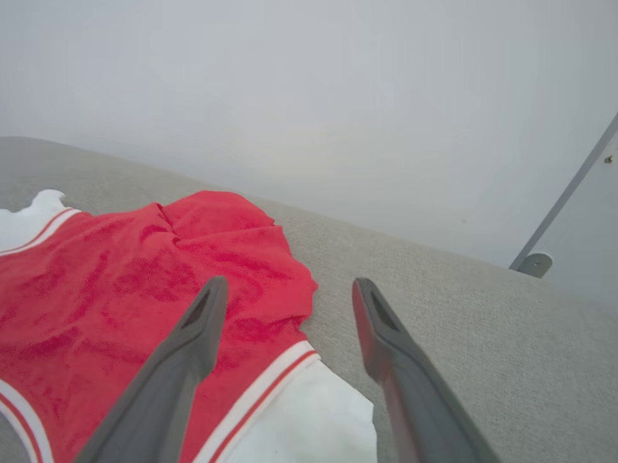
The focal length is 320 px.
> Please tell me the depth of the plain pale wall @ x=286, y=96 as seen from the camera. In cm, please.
49.4 centimetres
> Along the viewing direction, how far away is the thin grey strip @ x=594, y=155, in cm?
42.6 centimetres
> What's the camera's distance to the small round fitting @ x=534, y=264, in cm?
55.9 centimetres
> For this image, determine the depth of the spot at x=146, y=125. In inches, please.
24.3 inches
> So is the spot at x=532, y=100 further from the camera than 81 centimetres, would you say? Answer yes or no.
No
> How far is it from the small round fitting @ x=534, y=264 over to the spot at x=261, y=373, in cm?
53.4 centimetres
